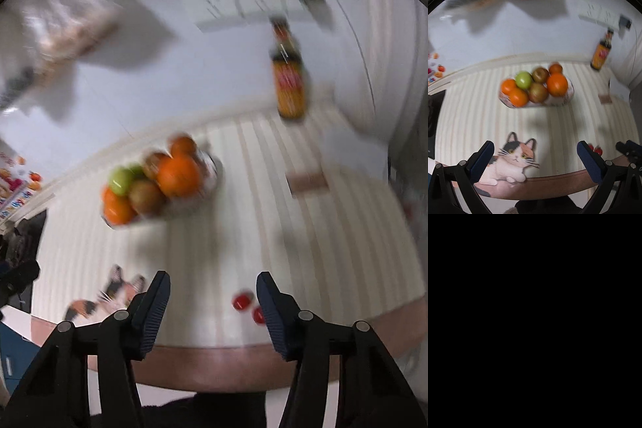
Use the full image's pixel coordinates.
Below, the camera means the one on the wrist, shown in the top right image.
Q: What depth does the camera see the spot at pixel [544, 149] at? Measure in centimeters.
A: 28.6 centimeters
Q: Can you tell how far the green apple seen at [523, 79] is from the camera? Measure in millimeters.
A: 295 millimeters
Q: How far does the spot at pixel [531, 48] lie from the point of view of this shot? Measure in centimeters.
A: 39.7 centimeters
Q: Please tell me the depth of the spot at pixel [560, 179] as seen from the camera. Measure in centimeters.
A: 23.9 centimeters
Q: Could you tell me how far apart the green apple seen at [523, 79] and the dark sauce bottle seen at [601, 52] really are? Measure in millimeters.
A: 374 millimeters
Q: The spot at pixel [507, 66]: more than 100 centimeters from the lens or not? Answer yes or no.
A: no
